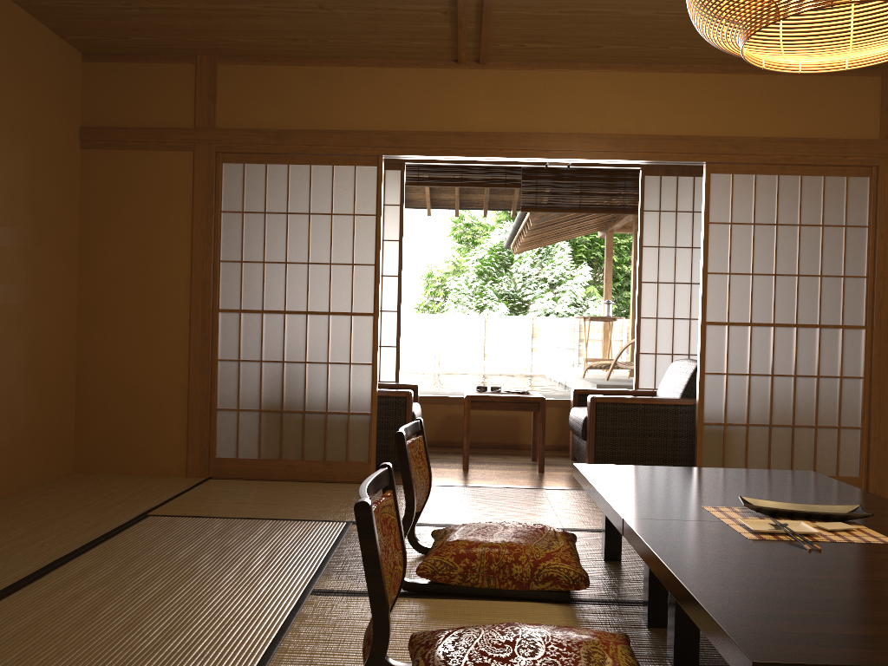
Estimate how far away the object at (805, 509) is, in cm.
230.7
